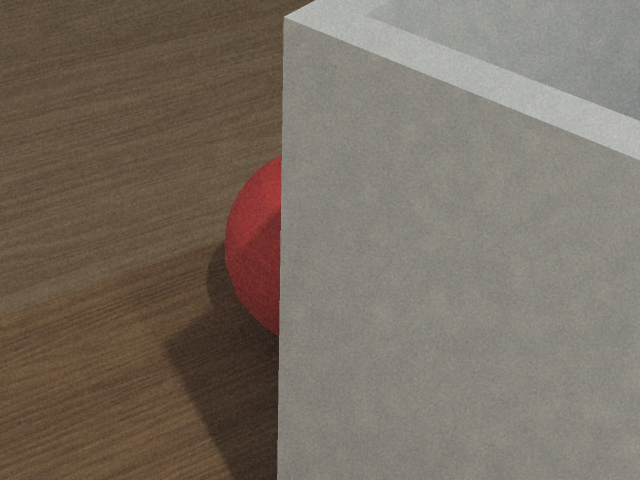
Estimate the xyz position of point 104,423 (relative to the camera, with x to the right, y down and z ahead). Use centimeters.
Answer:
(-7.0, 6.0, 34.4)

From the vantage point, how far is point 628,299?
0.179m

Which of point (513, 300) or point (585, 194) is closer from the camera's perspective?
point (585, 194)

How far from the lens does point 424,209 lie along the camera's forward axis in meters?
0.200

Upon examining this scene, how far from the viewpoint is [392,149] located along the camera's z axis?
197mm

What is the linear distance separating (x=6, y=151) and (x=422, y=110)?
6.576 feet

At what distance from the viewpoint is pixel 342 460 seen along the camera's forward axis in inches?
10.19

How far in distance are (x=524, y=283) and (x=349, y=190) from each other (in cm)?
4.0

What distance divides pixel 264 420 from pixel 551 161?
0.638 ft

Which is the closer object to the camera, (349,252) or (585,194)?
(585,194)

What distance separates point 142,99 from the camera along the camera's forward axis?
225.3 cm

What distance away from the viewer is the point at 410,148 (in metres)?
0.194

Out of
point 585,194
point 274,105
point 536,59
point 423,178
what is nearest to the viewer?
point 585,194

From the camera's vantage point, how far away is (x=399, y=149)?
0.196 m

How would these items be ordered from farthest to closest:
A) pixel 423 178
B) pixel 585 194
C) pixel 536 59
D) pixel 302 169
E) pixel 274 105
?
pixel 274 105
pixel 536 59
pixel 302 169
pixel 423 178
pixel 585 194

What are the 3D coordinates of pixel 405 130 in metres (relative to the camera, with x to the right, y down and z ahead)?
(0.016, -0.020, 0.193)

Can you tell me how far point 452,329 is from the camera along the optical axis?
211mm

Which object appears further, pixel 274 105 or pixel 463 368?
pixel 274 105

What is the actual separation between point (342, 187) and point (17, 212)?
1.808m

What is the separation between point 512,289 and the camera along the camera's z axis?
0.641 ft

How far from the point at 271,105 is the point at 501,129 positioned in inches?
82.46

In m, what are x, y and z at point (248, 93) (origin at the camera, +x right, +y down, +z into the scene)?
(-0.155, -0.317, 2.287)

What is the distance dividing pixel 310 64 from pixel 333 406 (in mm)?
88
